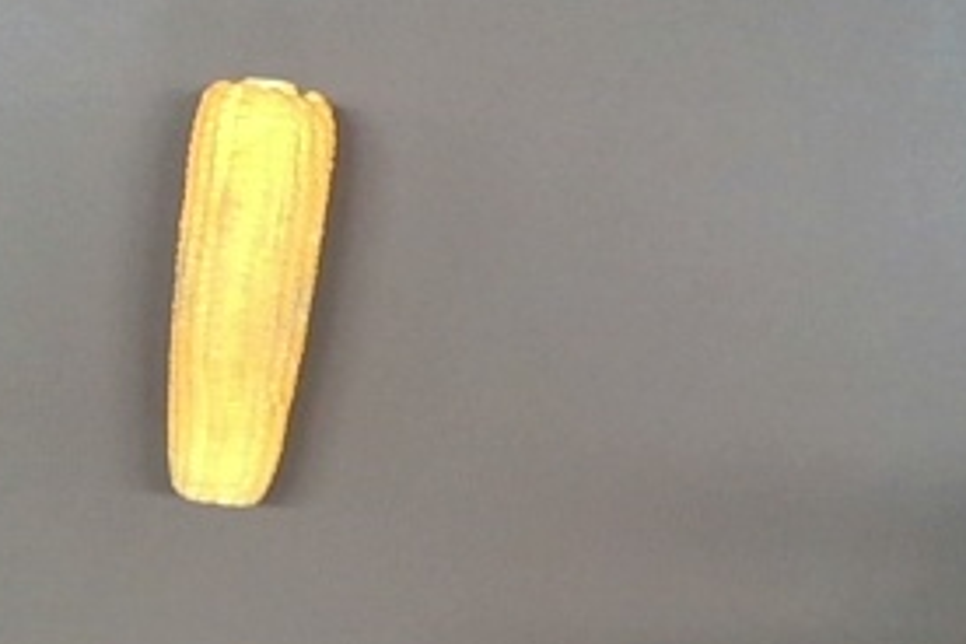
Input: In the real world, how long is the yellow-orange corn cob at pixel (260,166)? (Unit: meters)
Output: 0.15
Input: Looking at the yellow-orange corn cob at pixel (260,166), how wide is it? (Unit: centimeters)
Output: 5
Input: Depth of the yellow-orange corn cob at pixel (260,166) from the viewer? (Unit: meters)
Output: 0.47
